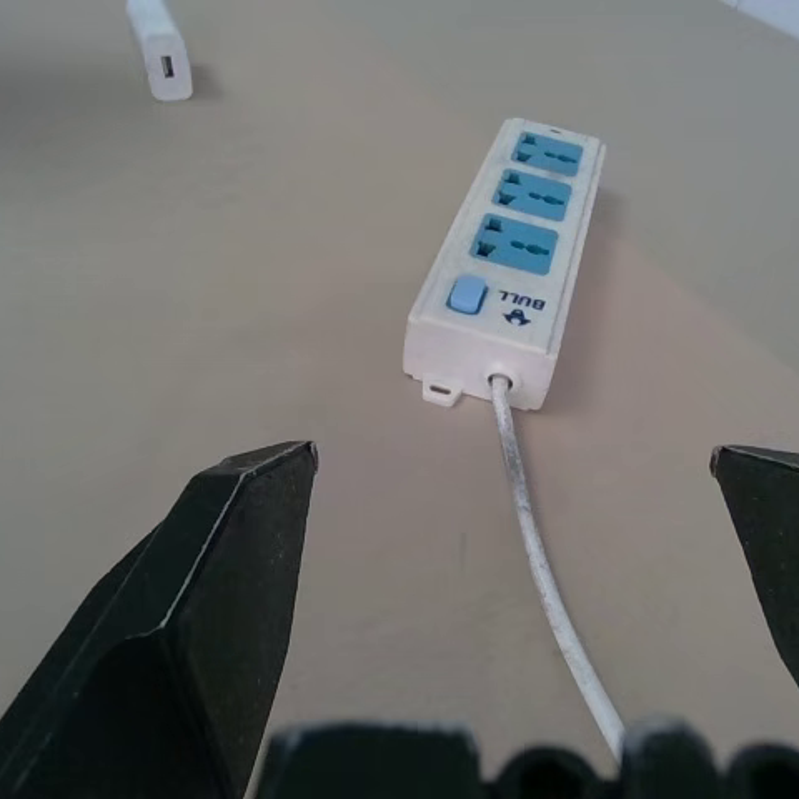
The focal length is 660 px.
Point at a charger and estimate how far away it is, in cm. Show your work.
Position in the image: (160, 47)
Opposite edges: (143, 54), (184, 41)
Size in the image = √((184 - 143)² + (54 - 41)²) = 43 px
Real size ≈ 2.4 cm
Distance = focal length × real size / size in the image = 660 × 2.4 / 43 = 36.8 cm
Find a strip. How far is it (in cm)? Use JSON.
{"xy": [505, 248], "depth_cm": 27.3}
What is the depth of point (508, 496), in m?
0.25
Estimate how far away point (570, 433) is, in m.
0.28
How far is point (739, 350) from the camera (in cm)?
32.7
